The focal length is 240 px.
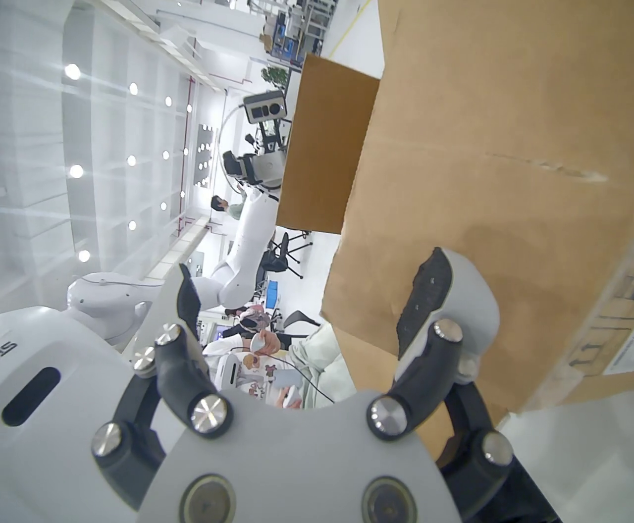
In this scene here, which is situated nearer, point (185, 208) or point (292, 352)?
point (292, 352)

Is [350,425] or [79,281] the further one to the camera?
[79,281]

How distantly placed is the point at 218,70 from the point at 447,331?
292.50 inches

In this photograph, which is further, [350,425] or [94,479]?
[94,479]

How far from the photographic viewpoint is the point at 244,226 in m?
0.551

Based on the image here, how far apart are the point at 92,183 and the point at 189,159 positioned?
8.532 feet

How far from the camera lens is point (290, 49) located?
4734 millimetres

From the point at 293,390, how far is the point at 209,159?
6623 mm

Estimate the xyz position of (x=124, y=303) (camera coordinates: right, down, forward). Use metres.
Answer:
(-0.347, 0.099, 0.443)

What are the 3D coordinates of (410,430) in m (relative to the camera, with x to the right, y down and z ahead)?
(0.025, 0.042, 0.053)

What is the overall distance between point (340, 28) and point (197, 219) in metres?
5.334

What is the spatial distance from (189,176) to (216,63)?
282.7cm

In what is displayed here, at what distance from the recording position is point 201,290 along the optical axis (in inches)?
23.34

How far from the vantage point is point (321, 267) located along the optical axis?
9.724 ft

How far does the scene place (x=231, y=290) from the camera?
62.5cm

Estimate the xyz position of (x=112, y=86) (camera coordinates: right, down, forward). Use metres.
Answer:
(-3.396, -2.901, 3.894)

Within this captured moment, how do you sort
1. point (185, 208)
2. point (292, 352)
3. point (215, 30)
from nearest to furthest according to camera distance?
point (292, 352) < point (215, 30) < point (185, 208)

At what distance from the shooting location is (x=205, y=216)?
648.4 cm

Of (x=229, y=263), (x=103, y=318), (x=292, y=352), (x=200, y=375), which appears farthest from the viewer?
(x=292, y=352)

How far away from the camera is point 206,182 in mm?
6359

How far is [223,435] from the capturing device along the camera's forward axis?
0.177 feet

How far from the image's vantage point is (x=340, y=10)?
3.923 m

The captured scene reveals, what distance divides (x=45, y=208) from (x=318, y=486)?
5235mm
